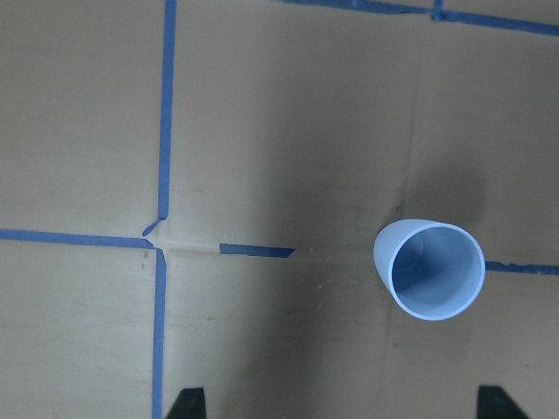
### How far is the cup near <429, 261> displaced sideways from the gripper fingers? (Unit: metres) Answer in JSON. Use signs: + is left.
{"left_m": -0.106}

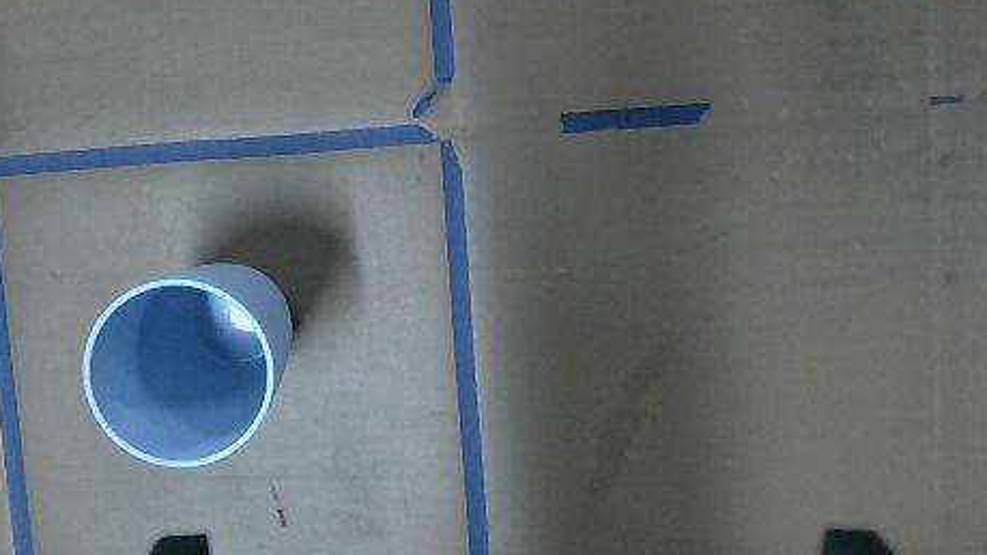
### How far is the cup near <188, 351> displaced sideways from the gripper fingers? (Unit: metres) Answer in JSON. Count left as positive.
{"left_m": 0.141}

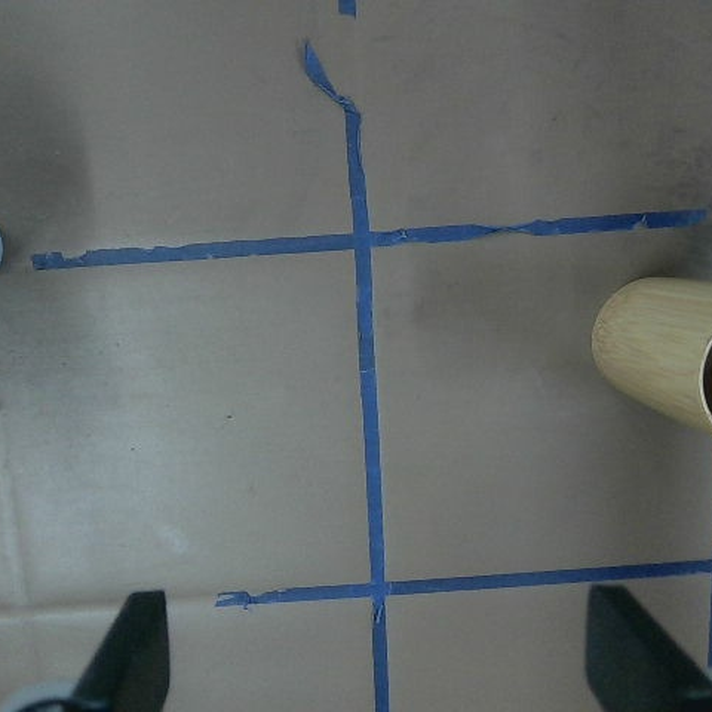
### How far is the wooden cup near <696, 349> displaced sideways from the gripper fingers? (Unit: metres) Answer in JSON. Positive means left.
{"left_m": -0.169}

